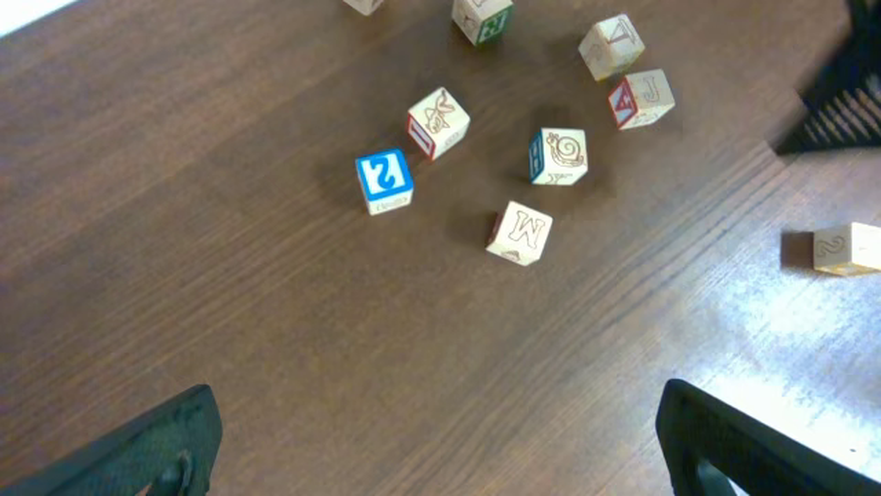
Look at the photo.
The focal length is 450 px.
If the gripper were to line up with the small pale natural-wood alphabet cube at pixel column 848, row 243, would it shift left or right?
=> right
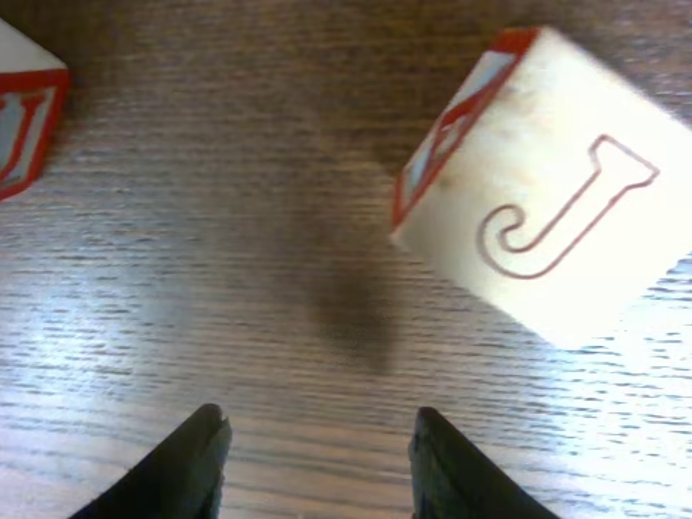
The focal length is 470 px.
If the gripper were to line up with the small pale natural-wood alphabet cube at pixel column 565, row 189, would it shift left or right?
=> right
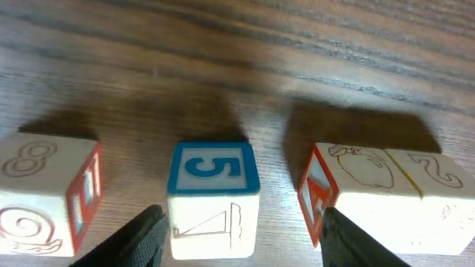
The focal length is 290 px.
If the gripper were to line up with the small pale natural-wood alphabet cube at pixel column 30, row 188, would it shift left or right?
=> left
